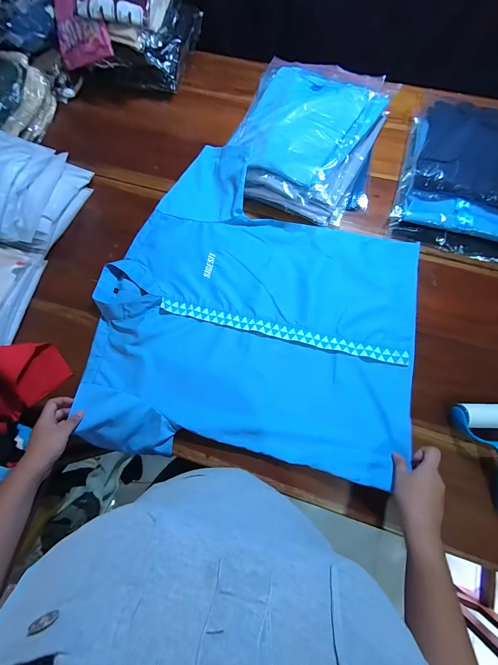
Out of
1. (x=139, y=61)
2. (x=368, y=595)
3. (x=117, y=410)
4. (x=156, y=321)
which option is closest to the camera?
(x=368, y=595)

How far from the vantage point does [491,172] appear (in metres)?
0.591

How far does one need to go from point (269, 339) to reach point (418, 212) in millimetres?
447

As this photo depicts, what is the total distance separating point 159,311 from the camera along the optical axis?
0.596 metres

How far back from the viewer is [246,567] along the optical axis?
0.197m

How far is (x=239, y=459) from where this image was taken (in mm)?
521

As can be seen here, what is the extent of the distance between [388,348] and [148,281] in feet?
1.792

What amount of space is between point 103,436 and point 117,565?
0.395 meters

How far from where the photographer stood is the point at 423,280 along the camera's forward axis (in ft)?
2.039

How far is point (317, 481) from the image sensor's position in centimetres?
50.1

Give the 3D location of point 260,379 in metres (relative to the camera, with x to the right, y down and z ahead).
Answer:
(0.025, 0.098, 0.558)

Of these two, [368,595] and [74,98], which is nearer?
[368,595]

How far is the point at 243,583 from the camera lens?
0.618 feet

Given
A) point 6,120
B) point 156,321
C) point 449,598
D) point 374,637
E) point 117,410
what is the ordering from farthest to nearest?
point 6,120 > point 156,321 > point 117,410 > point 449,598 > point 374,637

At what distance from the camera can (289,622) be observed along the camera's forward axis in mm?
177

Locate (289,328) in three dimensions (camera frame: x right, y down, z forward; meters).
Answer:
(0.087, -0.009, 0.581)

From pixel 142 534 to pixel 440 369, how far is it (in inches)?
23.23

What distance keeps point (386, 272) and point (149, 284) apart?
21.11 inches

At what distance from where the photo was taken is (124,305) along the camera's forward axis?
58.3cm

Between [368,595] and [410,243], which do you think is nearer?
[368,595]

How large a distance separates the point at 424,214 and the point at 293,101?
1.329 ft

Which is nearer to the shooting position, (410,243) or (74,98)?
(410,243)

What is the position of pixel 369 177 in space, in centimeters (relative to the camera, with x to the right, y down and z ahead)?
(30.7, -39.4, 68.6)
